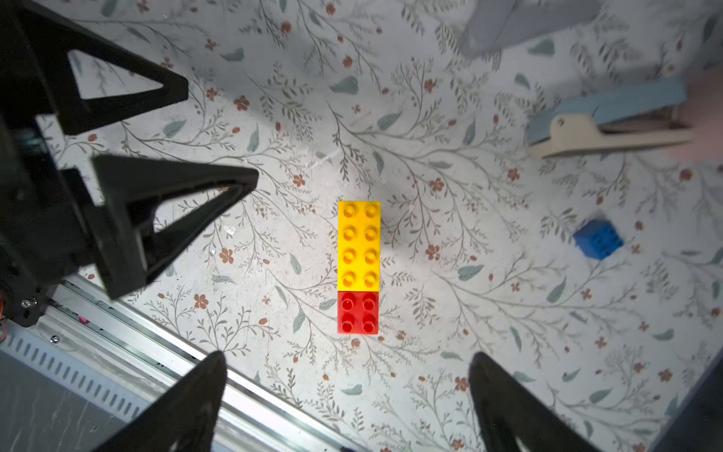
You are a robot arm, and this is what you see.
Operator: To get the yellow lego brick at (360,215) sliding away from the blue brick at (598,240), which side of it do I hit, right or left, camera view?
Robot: right
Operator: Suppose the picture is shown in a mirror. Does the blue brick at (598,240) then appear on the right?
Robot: no
